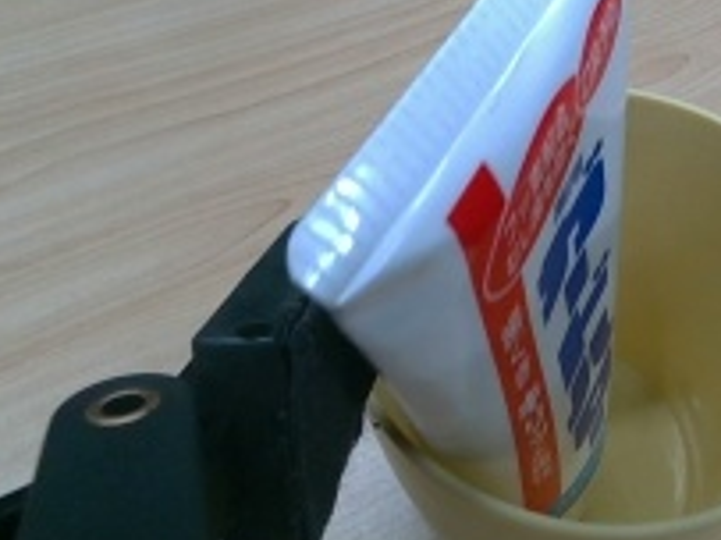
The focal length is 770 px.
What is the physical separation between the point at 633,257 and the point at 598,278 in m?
0.090

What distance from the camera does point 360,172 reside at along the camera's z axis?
0.064m

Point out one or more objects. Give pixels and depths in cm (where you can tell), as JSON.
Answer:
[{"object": "tube", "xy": [516, 200]}, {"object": "cup", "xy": [687, 378], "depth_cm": 19.0}]

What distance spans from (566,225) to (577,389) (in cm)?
2.9

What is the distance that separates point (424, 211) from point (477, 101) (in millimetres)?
14

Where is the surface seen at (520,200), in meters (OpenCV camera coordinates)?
(0.017, -0.007, 0.081)

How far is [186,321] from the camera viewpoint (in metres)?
0.246

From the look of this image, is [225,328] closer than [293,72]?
Yes

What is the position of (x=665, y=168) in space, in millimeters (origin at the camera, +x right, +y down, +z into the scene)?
(63, -21, 149)

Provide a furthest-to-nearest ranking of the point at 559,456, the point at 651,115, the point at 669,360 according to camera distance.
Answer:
1. the point at 669,360
2. the point at 651,115
3. the point at 559,456

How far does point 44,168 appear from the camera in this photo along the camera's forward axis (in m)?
0.287

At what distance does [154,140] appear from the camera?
289 millimetres

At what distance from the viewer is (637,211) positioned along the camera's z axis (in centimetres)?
16.1

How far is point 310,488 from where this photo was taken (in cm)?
7.8

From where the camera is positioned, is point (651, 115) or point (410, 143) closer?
point (410, 143)

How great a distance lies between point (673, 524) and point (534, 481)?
2.2 centimetres

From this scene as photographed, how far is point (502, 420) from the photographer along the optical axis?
3.89 inches

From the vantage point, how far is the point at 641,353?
199 millimetres
